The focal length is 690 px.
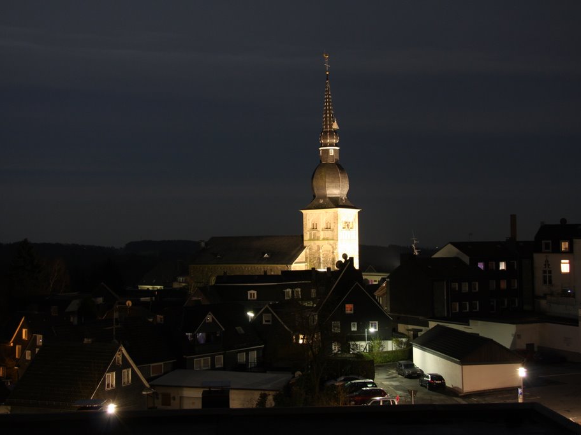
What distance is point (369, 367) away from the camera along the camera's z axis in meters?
44.3

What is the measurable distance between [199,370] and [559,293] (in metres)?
43.8

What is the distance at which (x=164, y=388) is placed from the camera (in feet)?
130

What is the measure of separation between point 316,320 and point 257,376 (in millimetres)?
9107

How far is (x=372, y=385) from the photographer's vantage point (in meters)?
38.1

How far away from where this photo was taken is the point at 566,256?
72.0 metres

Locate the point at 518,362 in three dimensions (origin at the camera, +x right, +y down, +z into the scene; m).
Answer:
(13.72, 8.70, 41.23)

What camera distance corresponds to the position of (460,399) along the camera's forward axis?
3925cm

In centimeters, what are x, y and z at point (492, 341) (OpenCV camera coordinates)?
(1222, 752, 4149)

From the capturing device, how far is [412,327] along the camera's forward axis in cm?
6197

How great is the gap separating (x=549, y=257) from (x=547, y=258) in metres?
0.24

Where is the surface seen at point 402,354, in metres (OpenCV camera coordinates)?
(8.54, 10.49, 52.54)

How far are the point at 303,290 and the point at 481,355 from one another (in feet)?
81.3

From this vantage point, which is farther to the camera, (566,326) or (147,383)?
(566,326)

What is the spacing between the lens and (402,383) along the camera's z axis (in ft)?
143

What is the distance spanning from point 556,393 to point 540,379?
14.4ft

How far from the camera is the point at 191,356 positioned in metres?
46.6

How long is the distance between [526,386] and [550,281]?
114 ft

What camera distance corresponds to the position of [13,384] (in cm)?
5266

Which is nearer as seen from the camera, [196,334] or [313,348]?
[313,348]

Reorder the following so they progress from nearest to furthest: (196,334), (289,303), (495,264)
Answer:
(196,334) → (289,303) → (495,264)

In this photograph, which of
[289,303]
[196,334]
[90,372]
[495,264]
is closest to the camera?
[90,372]
